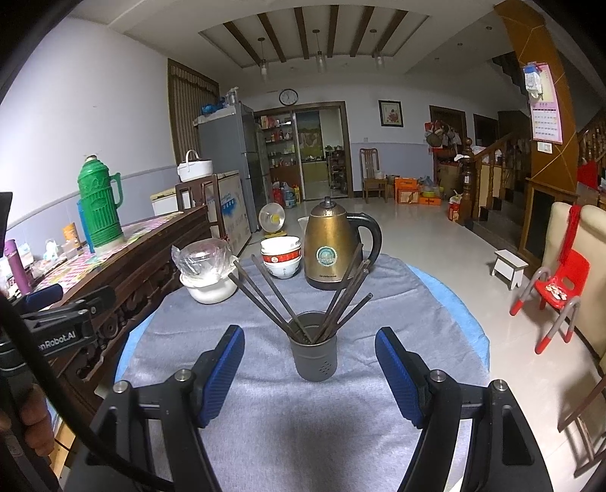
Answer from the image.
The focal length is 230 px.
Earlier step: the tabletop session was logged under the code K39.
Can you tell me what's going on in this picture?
A two-jawed gripper faces a cloth-covered table holding a kettle, some bowls and a grey container of sticks, inside a roomy home with a staircase.
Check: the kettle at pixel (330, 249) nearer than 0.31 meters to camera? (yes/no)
no
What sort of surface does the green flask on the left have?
It has a ridged, molded surface.
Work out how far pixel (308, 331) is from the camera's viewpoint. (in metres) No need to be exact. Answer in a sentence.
I'd say 0.4 meters.
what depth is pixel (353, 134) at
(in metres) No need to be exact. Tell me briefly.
Looks like 4.1 meters.
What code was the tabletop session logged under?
K39
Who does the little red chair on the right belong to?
Can't tell from the photo.
